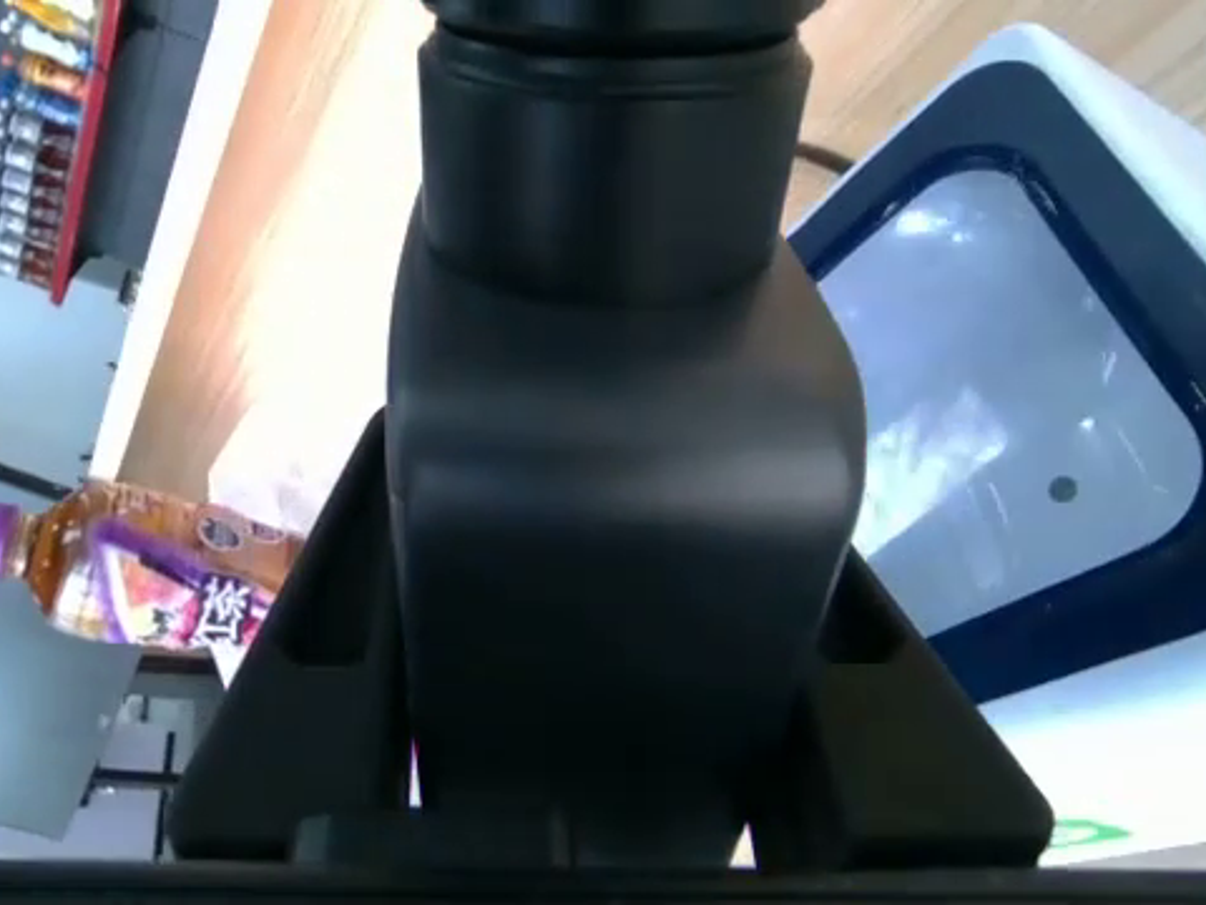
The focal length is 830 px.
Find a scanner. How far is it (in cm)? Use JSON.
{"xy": [609, 378], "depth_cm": 6.1}
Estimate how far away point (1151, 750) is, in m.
0.110
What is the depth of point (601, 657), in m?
0.071
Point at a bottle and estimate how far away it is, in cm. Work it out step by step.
Pixel: (114, 566)
Edge pixels: (105, 640), (142, 489)
Size in the image = sqrt((142 - 105)^2 + (640 - 489)^2) = 155 px
True size: about 6.1 cm
Depth = focal length * true size / size in the image = 830 * 6.1 / 155 = 32.7 cm
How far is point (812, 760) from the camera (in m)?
0.075
